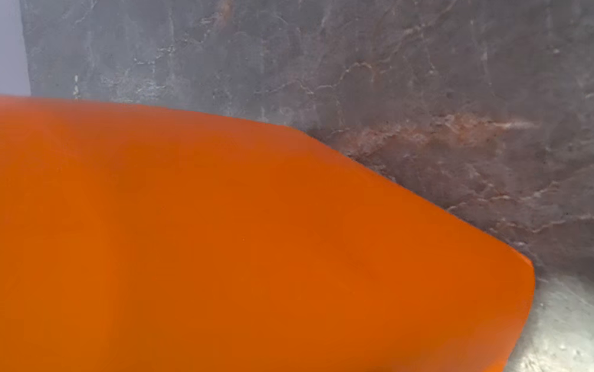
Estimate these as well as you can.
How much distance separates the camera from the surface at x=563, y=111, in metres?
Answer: Approximately 0.109 m.
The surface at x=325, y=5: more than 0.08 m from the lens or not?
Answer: Yes.
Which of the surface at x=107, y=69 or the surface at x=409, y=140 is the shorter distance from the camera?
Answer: The closer one is the surface at x=409, y=140.
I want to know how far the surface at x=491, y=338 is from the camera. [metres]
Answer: Looks like 0.110 m.
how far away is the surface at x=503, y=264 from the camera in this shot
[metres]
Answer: It's 0.119 m away.
